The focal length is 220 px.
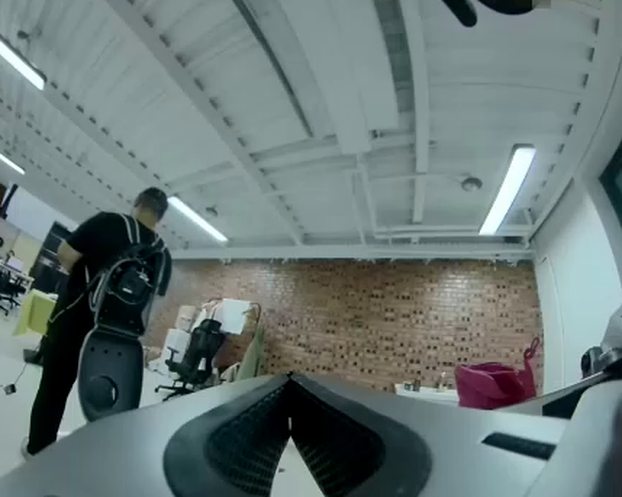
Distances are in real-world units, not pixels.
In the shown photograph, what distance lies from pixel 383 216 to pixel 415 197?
0.651 meters

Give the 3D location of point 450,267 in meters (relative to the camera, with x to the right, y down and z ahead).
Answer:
(1.857, 0.228, 2.714)

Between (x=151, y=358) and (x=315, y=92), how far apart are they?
14.844ft

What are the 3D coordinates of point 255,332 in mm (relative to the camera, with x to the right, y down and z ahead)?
(-720, 1122, 2718)

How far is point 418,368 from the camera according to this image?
2242 mm

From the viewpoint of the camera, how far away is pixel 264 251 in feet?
12.746

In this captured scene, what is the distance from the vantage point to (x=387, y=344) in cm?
250.4

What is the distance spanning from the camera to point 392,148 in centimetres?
205.5

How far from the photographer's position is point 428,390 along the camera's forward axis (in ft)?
6.528

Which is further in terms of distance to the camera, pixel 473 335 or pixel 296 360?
pixel 296 360

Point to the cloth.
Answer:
[493,383]

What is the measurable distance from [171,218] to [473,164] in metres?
4.927

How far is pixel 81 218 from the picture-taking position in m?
4.159

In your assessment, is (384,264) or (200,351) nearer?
(200,351)

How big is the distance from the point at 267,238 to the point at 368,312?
7.354 feet

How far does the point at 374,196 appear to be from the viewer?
2.674 metres

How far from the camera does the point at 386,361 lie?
7.878 ft

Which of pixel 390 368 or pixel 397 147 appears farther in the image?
pixel 390 368
